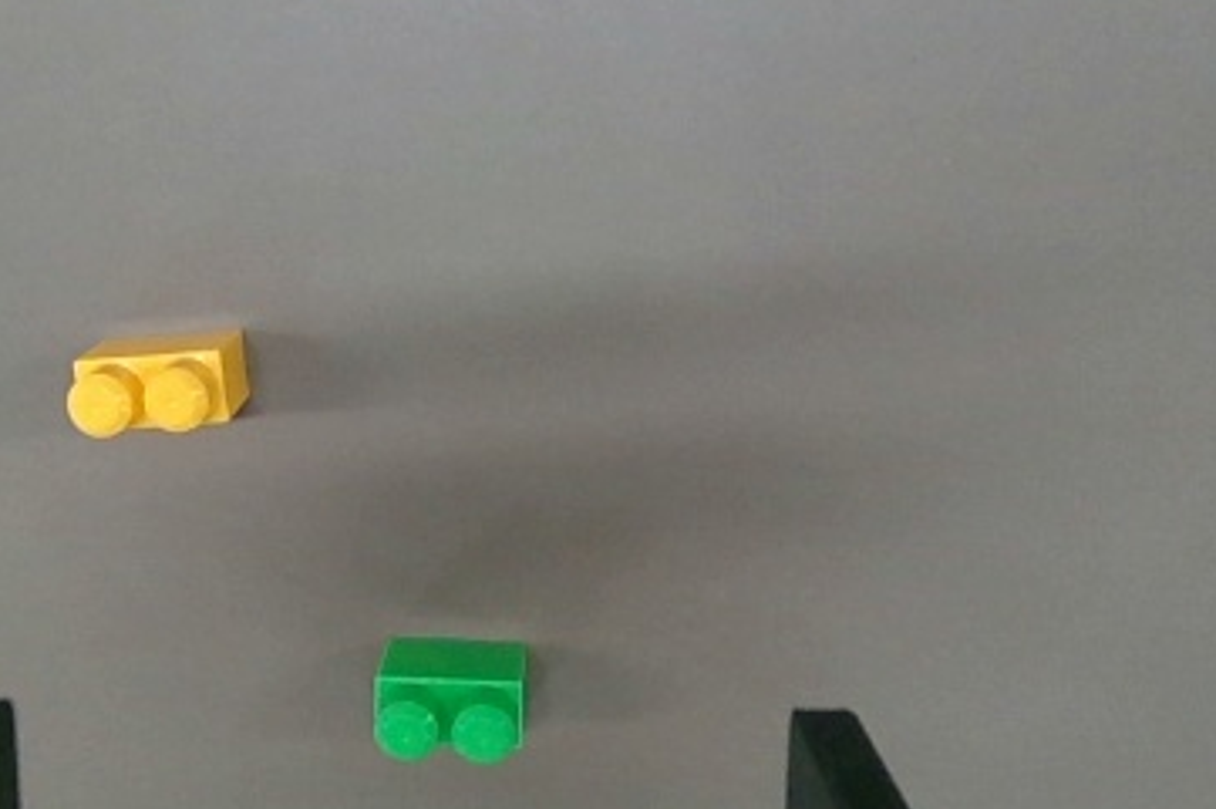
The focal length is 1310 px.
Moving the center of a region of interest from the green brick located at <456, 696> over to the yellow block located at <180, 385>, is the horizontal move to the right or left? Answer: Left.
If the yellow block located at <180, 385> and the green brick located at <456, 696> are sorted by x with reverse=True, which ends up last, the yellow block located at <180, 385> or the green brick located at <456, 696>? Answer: The yellow block.
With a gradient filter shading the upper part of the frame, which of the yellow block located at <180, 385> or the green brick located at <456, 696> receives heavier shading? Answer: The yellow block.
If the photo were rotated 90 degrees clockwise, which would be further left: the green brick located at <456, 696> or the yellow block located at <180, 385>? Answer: The green brick.
